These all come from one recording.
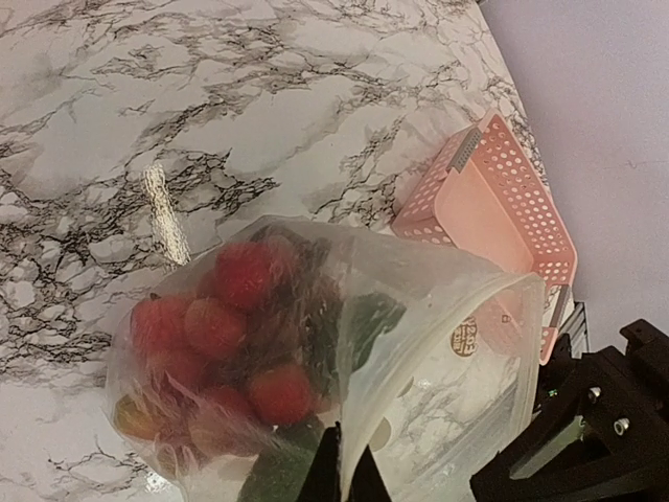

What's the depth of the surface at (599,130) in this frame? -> Roughly 0.522 metres.
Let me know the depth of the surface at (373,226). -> Roughly 0.384 metres.
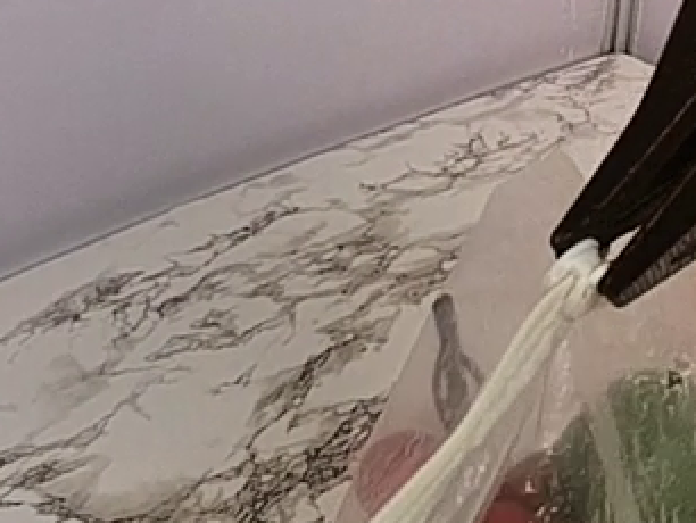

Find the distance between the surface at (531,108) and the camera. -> Roughly 0.785 metres.
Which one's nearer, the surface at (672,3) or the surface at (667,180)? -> The surface at (667,180).
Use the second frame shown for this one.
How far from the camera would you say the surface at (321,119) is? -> Roughly 0.728 metres.
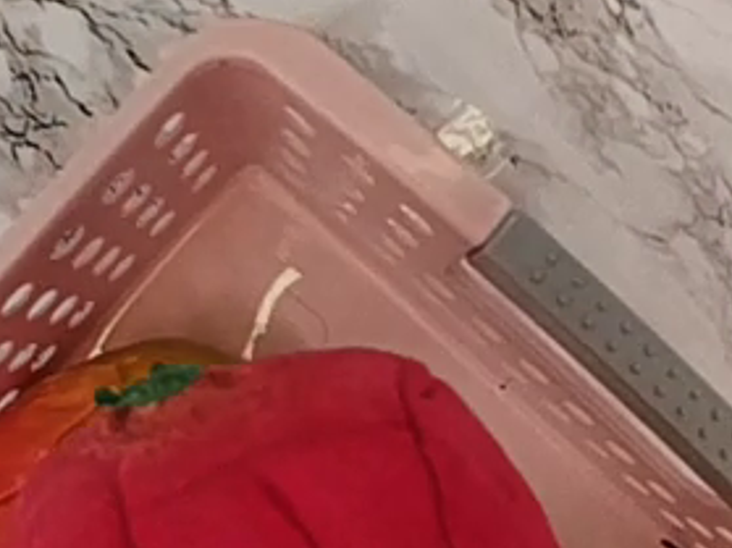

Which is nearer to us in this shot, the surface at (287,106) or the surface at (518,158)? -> The surface at (287,106).
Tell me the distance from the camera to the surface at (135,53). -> Roughly 0.242 metres.
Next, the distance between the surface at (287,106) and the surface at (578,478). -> Roughly 0.136 metres.
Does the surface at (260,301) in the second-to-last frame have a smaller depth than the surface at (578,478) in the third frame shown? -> No.
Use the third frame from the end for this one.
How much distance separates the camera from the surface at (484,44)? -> Roughly 0.562 metres.
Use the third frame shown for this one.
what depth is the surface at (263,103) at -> Roughly 0.179 metres.
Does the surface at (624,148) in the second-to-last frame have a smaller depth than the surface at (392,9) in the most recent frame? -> Yes.
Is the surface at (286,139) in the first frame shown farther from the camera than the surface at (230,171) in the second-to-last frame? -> No.
